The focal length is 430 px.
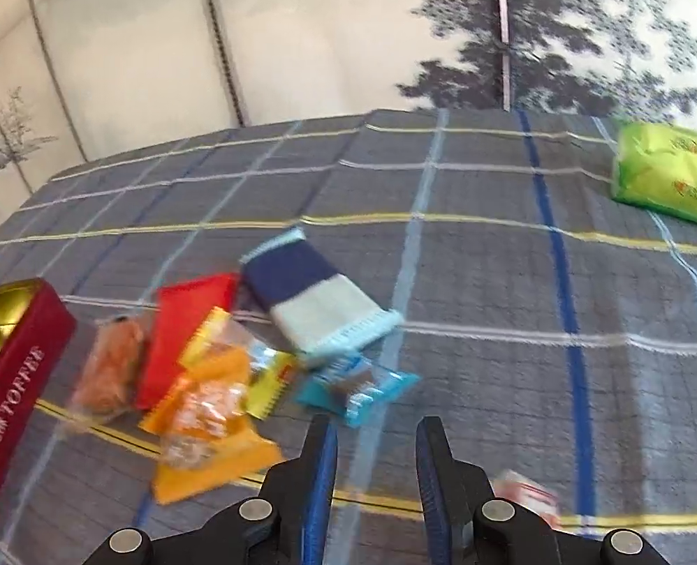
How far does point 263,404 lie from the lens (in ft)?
0.72

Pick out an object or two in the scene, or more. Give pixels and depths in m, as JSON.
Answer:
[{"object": "green packet", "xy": [681, 179], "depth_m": 0.268}]

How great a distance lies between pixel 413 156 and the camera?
43.4 cm

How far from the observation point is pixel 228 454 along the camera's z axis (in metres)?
0.19

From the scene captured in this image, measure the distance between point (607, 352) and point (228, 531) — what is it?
21.6 cm

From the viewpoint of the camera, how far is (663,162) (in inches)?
10.86

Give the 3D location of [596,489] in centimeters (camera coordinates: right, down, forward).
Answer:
(10.9, 9.0, 15.1)

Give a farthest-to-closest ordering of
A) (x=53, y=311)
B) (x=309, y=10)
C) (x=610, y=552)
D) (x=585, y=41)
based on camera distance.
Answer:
(x=309, y=10), (x=585, y=41), (x=53, y=311), (x=610, y=552)

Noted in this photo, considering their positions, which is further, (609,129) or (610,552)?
(609,129)

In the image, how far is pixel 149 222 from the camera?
43.2 cm

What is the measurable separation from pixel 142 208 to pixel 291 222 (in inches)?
8.92

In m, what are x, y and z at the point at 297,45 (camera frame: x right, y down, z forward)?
(-0.093, -0.413, 0.664)

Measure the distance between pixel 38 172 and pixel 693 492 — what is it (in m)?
1.56

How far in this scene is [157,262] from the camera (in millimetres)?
363

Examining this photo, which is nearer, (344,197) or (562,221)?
(562,221)

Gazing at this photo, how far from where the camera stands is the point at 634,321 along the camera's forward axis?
218mm

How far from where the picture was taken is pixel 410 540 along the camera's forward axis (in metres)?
0.15

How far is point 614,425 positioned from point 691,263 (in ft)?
0.56
